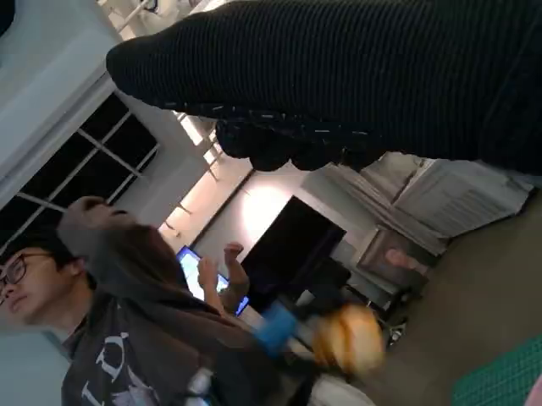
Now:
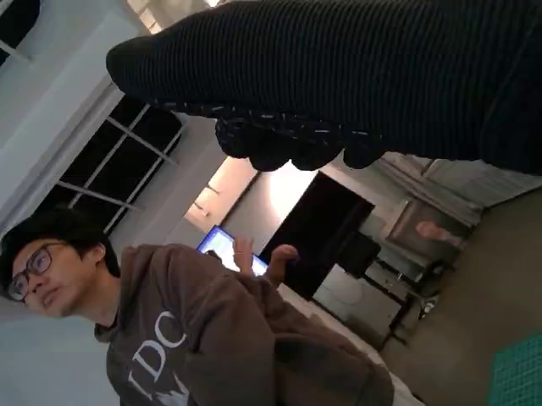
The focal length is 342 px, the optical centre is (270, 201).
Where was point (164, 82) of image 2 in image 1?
on the gripper
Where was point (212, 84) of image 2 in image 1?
on the gripper
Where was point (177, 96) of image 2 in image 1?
on the gripper
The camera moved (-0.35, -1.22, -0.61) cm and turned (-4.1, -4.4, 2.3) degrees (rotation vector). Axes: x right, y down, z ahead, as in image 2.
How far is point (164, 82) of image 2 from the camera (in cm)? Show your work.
Same point in image 1: it moves with the camera, so can't triangulate
Estimated depth ≈ 8.0 cm
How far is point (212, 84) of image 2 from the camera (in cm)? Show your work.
Same point in image 1: it moves with the camera, so can't triangulate
Estimated depth ≈ 7.6 cm
